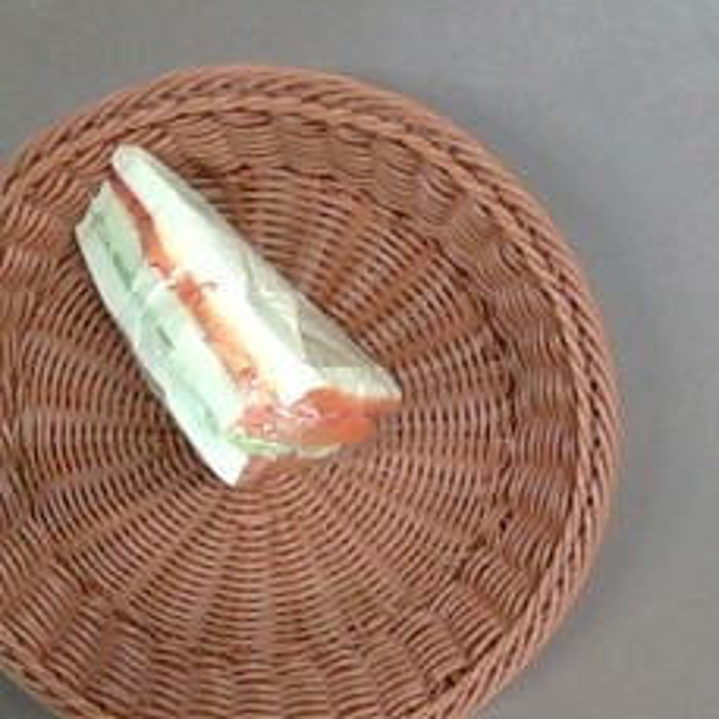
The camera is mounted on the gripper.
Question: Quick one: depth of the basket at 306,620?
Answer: approx. 55.4 centimetres

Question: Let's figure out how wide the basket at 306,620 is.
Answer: approx. 29.1 centimetres

